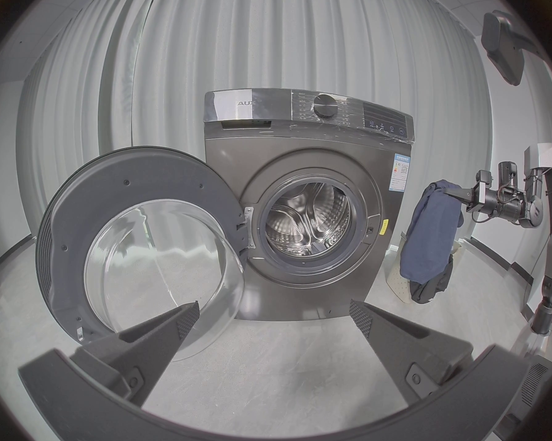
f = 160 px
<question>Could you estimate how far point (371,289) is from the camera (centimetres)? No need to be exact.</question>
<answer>Roughly 81 centimetres</answer>
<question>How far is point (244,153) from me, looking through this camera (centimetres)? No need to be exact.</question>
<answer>Roughly 37 centimetres</answer>
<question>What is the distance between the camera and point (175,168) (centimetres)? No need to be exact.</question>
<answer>Roughly 23 centimetres</answer>
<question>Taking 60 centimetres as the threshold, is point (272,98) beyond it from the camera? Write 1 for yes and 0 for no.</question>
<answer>0</answer>
